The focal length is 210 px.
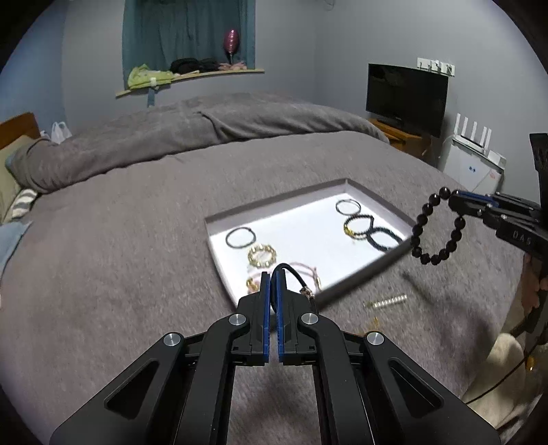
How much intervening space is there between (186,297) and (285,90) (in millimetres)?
2570

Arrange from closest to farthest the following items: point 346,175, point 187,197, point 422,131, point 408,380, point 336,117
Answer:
point 408,380, point 187,197, point 346,175, point 336,117, point 422,131

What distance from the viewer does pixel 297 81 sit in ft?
6.941

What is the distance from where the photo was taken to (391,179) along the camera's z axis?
0.480m

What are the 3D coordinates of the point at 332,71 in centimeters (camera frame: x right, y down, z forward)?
(66.6, -176.4, 185.8)

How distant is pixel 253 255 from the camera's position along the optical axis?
0.973 ft

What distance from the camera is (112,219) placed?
378mm

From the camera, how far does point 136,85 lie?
4.624 ft

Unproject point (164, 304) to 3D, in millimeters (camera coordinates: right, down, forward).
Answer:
(-141, 101, 232)

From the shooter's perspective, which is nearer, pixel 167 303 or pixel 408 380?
pixel 408 380

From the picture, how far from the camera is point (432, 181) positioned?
47.3 centimetres

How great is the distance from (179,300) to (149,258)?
0.106 metres

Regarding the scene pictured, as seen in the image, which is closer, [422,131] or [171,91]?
[422,131]

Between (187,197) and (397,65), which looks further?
(397,65)

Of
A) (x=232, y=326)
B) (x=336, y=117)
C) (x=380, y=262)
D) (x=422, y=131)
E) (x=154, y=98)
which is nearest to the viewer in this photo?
(x=232, y=326)

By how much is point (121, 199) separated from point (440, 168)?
64.96 inches

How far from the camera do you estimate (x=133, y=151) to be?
625 millimetres

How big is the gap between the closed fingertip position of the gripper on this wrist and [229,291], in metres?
0.106

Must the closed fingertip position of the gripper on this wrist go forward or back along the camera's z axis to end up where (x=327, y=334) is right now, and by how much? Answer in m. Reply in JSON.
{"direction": "back", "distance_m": 0.061}

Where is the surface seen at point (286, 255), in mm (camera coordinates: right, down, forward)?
(17, 42, 294)

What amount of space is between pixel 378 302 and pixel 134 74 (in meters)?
2.549

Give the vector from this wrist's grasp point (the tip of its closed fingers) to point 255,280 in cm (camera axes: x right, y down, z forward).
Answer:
(-2.3, 3.3, 12.6)

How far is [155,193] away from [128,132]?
533 mm

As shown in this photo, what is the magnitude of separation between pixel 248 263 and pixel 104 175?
2.304ft

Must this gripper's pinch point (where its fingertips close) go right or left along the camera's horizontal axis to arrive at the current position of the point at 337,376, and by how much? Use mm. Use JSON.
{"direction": "right", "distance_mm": 19}

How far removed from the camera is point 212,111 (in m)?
0.738

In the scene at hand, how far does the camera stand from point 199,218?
376 millimetres
